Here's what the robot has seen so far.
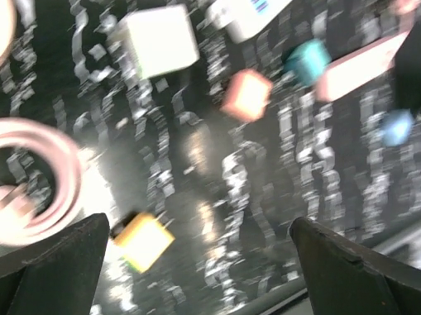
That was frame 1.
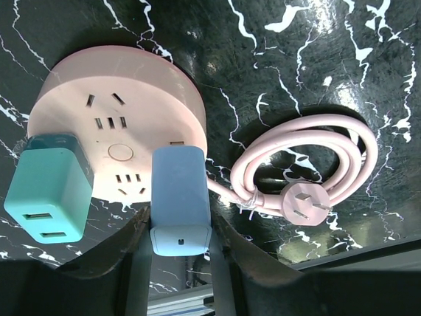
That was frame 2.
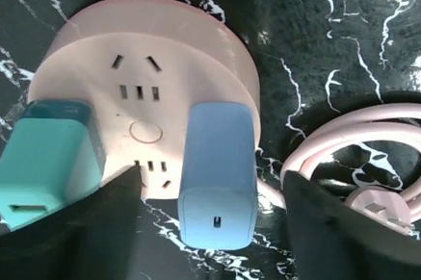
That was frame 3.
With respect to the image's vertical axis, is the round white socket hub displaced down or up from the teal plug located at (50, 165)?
up
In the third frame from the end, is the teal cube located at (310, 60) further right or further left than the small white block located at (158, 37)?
right
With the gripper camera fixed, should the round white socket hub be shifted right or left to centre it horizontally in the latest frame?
right
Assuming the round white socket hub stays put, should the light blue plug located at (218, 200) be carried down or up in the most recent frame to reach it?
up
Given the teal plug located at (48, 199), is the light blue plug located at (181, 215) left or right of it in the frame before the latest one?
right
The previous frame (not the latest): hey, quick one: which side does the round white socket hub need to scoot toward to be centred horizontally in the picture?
right
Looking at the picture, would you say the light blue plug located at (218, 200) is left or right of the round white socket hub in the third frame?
right
